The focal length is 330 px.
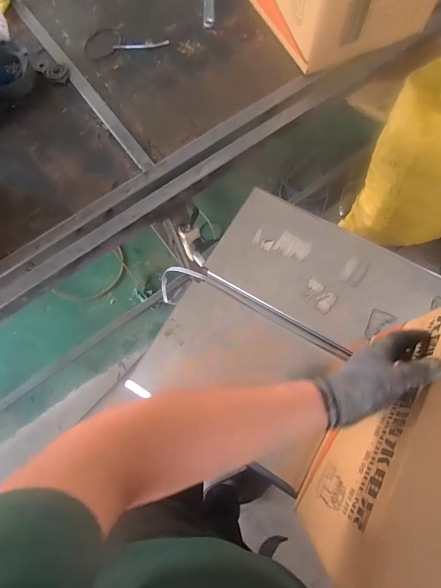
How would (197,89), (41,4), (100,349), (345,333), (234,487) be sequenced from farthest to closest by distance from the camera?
(100,349), (234,487), (41,4), (197,89), (345,333)

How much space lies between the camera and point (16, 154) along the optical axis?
33.24 inches

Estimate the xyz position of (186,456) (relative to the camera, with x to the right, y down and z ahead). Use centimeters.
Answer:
(-3.2, 15.4, 32.0)

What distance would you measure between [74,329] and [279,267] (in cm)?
121.0

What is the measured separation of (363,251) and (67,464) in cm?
68.7

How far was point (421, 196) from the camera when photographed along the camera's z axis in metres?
1.197

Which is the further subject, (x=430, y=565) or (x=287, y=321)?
(x=287, y=321)

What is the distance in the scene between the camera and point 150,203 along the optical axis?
74.4cm

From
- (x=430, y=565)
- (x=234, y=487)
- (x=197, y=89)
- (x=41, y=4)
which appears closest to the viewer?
(x=430, y=565)

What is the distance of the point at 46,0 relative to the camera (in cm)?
94.8

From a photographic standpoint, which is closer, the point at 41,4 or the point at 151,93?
the point at 151,93

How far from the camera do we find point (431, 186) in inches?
45.52

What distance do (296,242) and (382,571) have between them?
575 mm

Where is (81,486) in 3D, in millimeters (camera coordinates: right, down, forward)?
(-112, 155, 272)

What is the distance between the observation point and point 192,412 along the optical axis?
32.7 cm

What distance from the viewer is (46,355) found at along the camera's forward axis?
5.264 feet

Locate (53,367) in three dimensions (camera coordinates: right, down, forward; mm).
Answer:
(-683, 300, 1366)

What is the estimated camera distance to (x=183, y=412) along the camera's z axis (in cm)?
32.4

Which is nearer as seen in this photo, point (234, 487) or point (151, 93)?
point (151, 93)

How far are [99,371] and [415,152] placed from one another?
1.475 metres

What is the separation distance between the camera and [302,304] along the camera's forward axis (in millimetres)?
722

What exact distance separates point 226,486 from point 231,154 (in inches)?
44.99

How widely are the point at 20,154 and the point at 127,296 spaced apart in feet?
2.528
